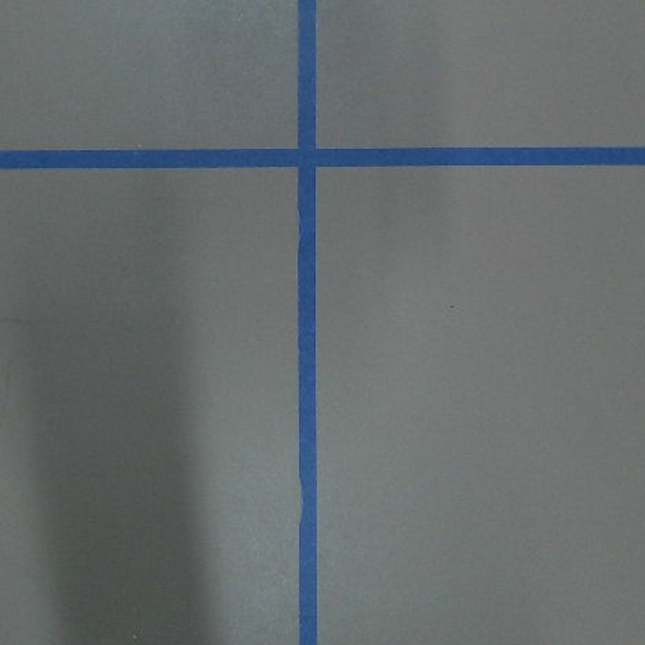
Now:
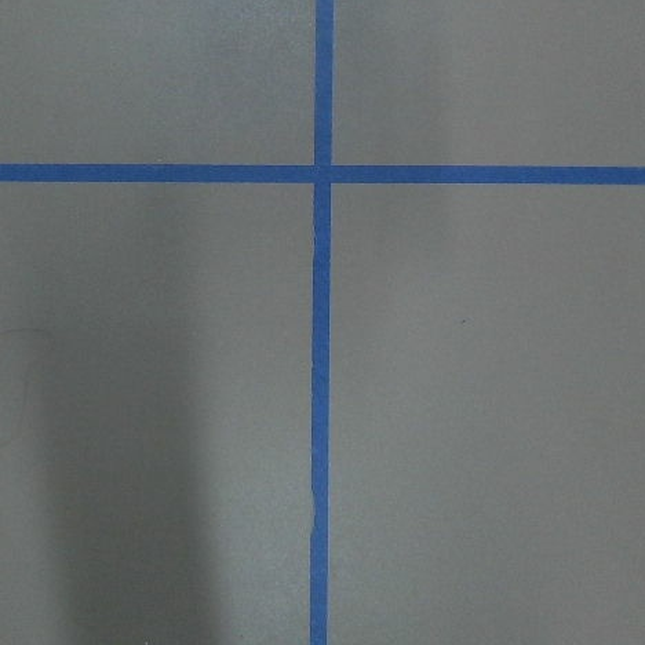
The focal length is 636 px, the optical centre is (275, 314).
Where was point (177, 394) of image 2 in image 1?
[161, 384]
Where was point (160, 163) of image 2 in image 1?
[141, 148]
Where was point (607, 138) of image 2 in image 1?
[597, 117]
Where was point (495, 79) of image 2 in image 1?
[483, 58]
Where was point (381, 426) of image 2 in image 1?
[369, 414]
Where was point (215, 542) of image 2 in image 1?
[203, 533]
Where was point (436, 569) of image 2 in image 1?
[426, 558]
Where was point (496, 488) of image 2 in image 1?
[487, 475]
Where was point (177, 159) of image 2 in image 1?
[158, 144]
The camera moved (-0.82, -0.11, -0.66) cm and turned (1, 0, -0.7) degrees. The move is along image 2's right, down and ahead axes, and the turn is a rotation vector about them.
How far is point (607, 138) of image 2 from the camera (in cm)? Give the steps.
Same point in image 1: (597, 117)
Lens distortion: small
Corrected for the turn = (597, 117) rotated by (-1, 0, 0.7) degrees = (598, 133)
Disparity in x = 598 - 607 = -9 px, too small to triangulate
Depth ≈ 36.5 cm
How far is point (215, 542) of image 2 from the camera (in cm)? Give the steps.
Same point in image 1: (203, 533)
Lens distortion: small
Corrected for the turn = (203, 533) rotated by (-1, 0, 0.7) degrees = (200, 545)
Disparity in x = 200 - 215 = -15 px
Pixels from centre = 200 - 275 = -75 px
Depth = (focal length * move right - pixels from centre * move ahead) / disparity = (636 * (-0.82) - (-75) * (-0.66)) / (-15) = (-521.52 - 49.5) / (-15) = -571.02 / (-15) = 38.1 cm
